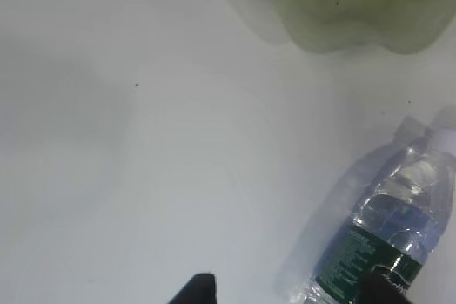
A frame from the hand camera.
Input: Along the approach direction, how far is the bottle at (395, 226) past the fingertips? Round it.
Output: 17 centimeters
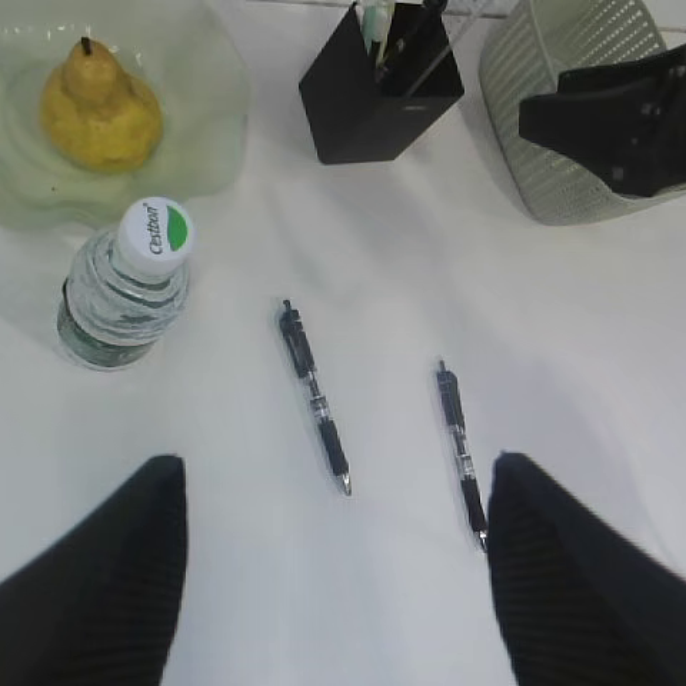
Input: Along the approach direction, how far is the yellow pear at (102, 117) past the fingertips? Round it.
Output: 35 centimeters
